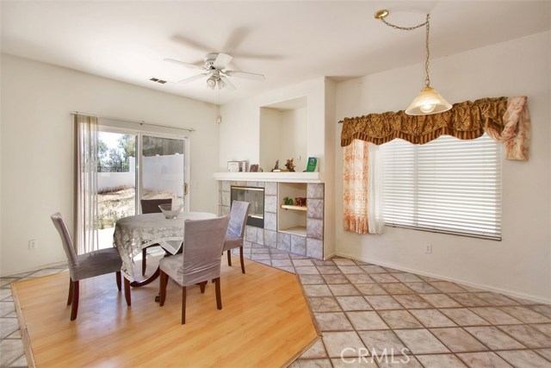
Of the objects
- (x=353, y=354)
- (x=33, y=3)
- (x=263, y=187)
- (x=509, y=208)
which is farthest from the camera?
(x=263, y=187)

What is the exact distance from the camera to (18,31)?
2.65 metres

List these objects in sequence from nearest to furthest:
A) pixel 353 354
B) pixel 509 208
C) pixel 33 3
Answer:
1. pixel 353 354
2. pixel 33 3
3. pixel 509 208

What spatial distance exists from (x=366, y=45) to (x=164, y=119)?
352cm

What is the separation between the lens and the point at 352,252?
157 inches

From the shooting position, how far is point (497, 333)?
6.96 feet

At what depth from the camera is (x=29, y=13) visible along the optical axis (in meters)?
2.36

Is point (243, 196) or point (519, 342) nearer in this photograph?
point (519, 342)

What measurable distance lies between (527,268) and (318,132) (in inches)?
114

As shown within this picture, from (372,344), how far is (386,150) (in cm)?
254

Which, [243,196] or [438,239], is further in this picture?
[243,196]

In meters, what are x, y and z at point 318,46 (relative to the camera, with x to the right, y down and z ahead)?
(0.50, -1.57, 2.96)

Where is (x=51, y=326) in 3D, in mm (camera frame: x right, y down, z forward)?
(-1878, 1189, 2154)

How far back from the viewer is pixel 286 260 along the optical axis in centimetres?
389

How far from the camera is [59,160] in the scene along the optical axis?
3533 mm

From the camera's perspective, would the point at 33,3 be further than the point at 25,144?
No

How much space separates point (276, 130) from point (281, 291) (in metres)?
3.23

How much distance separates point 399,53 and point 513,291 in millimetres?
2961

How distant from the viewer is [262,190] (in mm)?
4723

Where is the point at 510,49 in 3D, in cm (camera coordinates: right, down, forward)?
(255, -146, 280)

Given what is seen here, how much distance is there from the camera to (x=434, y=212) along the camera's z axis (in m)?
3.31

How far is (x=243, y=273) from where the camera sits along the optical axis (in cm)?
338

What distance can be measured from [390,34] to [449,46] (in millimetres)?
815
